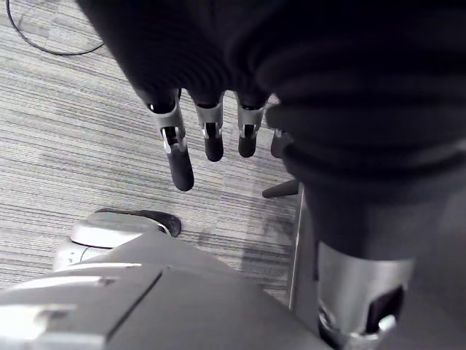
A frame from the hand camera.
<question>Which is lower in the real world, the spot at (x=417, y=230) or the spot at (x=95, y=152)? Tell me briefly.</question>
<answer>It's the spot at (x=95, y=152).</answer>
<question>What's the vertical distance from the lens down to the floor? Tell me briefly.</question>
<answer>It's 22 inches up.</answer>
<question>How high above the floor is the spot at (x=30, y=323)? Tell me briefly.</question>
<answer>Its height is 18 inches.</answer>
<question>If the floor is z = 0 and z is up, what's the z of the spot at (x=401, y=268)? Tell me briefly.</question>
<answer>It's 21 inches up.</answer>
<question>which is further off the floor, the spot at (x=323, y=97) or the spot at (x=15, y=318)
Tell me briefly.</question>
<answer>The spot at (x=323, y=97) is higher.</answer>
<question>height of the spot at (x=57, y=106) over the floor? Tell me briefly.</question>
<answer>Its height is 0 inches.</answer>
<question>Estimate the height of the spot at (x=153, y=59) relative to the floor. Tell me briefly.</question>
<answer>Its height is 20 inches.</answer>
